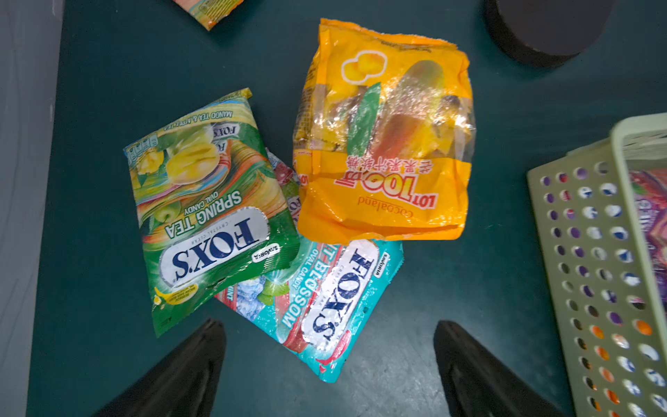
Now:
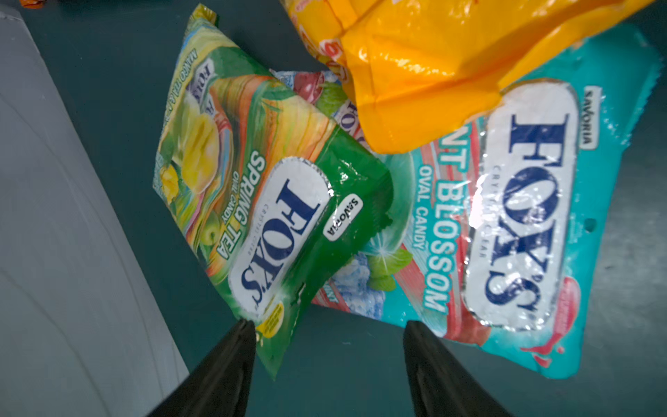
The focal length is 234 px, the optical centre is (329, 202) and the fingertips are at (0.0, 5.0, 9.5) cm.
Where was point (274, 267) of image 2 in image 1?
[209, 260]
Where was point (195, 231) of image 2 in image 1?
[153, 205]
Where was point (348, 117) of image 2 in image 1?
[294, 204]
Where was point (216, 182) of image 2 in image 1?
[194, 186]
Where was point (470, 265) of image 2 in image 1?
[313, 307]
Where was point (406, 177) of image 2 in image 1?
[305, 250]
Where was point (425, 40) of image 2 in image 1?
[337, 202]
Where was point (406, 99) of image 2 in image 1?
[321, 219]
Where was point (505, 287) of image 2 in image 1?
[322, 324]
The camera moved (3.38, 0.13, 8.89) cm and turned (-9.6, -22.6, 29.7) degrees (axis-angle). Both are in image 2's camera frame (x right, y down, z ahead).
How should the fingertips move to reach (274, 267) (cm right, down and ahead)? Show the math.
Match in image 1: (209, 260)
Lens distortion: small
With the camera's turn undone = (209, 260) rotated by (9.6, 22.6, -29.7) degrees = (338, 241)
Shift in x = 338 - 274 = 64 px
Pixels from centre = 338 - 329 = 9 px
Depth = (focal length * move right - pixels from centre * move ahead) / shift = (234 * 3.38 - 9 * 8.89) / 64 = (790.92 - 80.01) / 64 = 710.91 / 64 = 11.1 cm
Right of the camera ≈ -2.6 cm
Down from the camera ≈ 2.9 cm
From the fingertips = (right, down, depth) - fingertips = (-2.6, 2.9, 11.1) - (0.0, 5.0, 9.5) = (-2.6, -2.1, 1.6) cm
Between the fingers? no
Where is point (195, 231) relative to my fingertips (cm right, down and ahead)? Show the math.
Match in image 1: (153, 205)
Lens distortion: small
With the camera's turn undone = (153, 205) rotated by (9.6, 22.6, -29.7) degrees = (277, 220)
Shift in x = 277 - 195 = 82 px
Pixels from centre = 277 - 329 = -52 px
Depth = (focal length * move right - pixels from centre * move ahead) / shift = (234 * 3.38 - (-52) * 8.89) / 82 = (790.92 - (-462.28)) / 82 = 1253.2 / 82 = 15.3 cm
Right of the camera = (x - centre x) * depth / focal length = (195 - 329) * 15.3 / 234 = -8.8 cm
Down from the camera = (y - centre y) * depth / focal length = (231 - 202) * 15.3 / 234 = 1.9 cm
From the fingertips = (right, down, depth) - fingertips = (-8.8, 1.9, 15.3) - (0.0, 5.0, 9.5) = (-8.8, -3.1, 5.8) cm
Between the fingers? no
